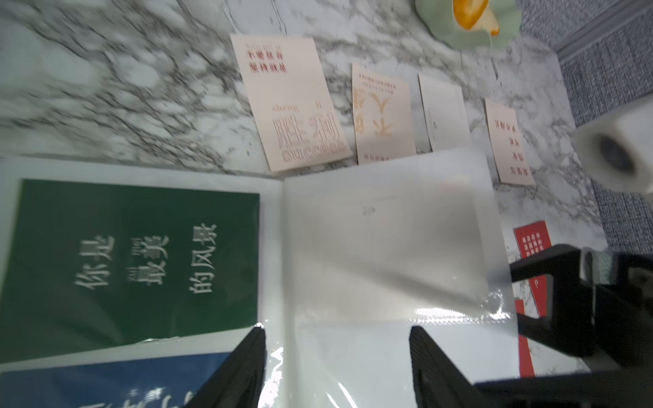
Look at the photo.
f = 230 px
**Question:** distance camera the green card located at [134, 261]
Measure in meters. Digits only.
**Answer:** 0.154

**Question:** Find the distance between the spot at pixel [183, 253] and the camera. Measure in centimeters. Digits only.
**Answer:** 16.5

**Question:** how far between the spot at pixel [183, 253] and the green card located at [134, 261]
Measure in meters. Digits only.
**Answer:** 0.028

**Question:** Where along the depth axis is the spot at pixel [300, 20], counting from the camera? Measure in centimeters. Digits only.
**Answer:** 26.7

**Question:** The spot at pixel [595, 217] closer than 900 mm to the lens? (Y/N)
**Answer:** Y

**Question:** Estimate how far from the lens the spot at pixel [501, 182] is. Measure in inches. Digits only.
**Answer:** 14.3

